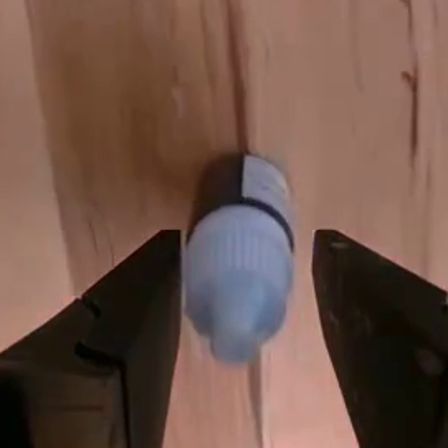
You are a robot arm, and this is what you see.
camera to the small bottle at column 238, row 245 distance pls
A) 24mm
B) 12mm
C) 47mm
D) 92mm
D
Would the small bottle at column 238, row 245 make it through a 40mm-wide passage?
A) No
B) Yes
B
